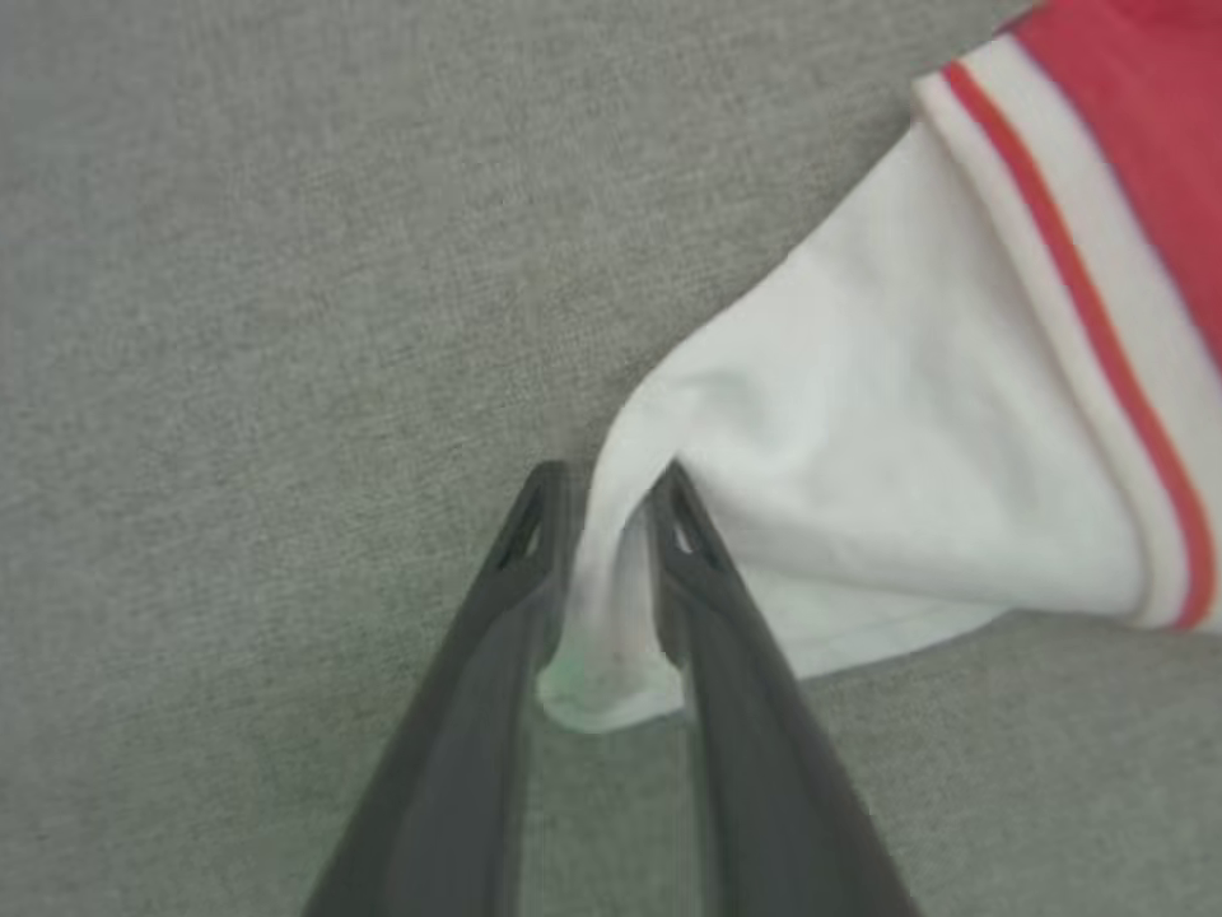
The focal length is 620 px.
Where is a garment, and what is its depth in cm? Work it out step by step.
Position in the image: (1034, 405)
Edges: (936, 74), (996, 614)
Span in pixels = sqrt((996 - 936)^2 + (614 - 74)^2) = 543 px
True span ≈ 8.9 cm
Distance from the camera = focal length * true span / span in pixels = 620 * 8.9 / 543 = 10.2 cm
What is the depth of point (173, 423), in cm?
11.8
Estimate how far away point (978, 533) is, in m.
0.097
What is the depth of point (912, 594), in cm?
10.2
